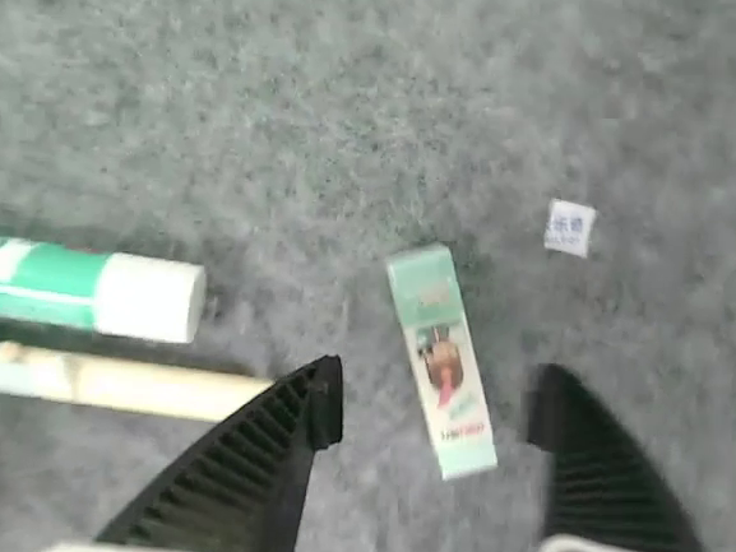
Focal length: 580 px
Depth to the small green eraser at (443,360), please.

Relative to the camera, the small green eraser at (443,360) sits at a depth of 16.0 cm.

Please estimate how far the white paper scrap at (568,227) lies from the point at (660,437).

Measured point to point, the white paper scrap at (568,227) and the point at (660,437) are 7.2 cm apart.

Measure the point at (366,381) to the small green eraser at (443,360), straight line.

The distance of the point at (366,381) from the small green eraser at (443,360) is about 2.5 cm.

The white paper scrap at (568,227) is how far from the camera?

The distance from the camera to the white paper scrap at (568,227) is 16.6 cm.

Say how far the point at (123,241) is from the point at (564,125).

The distance from the point at (123,241) to the point at (564,125) is 12.6 cm.

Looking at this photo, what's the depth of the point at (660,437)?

The point at (660,437) sits 17.8 cm from the camera.

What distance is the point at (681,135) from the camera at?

The point at (681,135) sits 16.3 cm from the camera.

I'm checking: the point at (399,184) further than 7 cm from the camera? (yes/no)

yes

